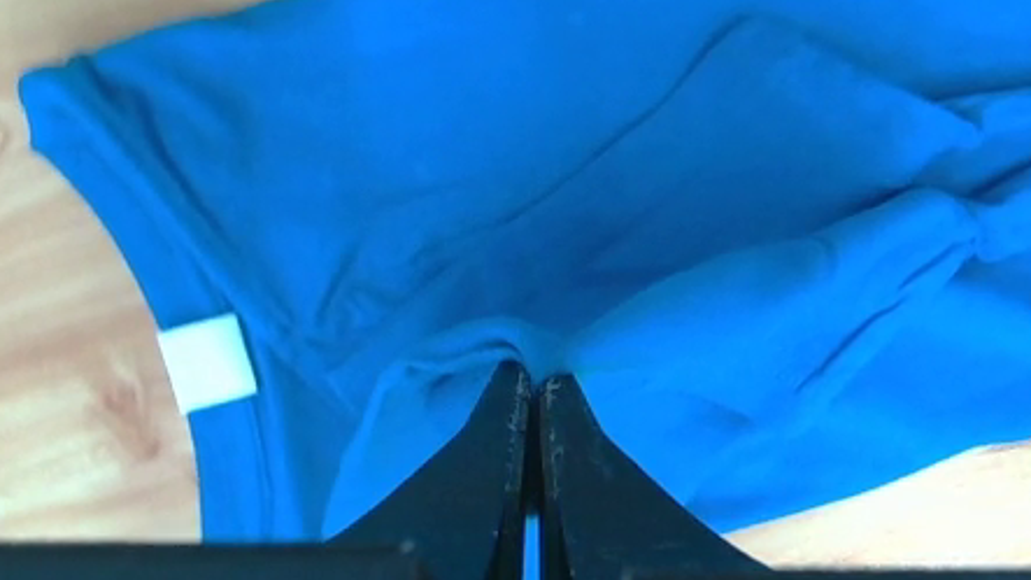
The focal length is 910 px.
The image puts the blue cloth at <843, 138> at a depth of 24.7 cm.
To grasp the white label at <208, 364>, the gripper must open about 2.6 cm.
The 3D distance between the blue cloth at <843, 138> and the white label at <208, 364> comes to 20.0 cm.
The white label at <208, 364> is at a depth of 28.0 cm.
